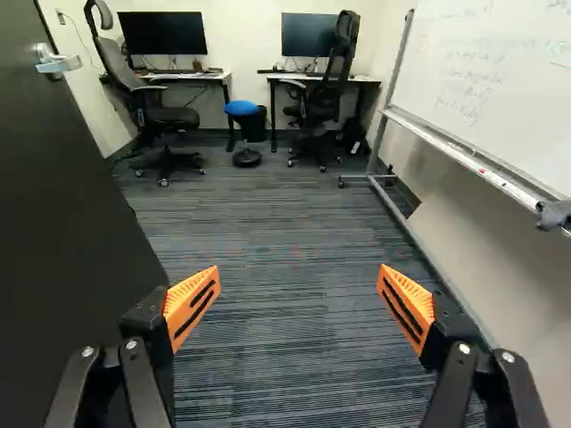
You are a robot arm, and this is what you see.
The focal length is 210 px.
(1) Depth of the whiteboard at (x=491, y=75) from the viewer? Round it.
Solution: 0.8 metres
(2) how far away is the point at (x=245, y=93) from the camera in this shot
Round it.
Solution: 2.8 metres
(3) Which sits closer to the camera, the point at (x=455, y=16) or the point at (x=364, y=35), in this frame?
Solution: the point at (x=455, y=16)
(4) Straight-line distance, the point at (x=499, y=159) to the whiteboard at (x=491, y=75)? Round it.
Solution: 0.3 metres
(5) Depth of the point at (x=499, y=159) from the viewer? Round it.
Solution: 0.8 metres
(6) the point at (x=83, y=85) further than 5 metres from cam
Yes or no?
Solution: no
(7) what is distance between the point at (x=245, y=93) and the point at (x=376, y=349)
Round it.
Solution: 3.1 metres
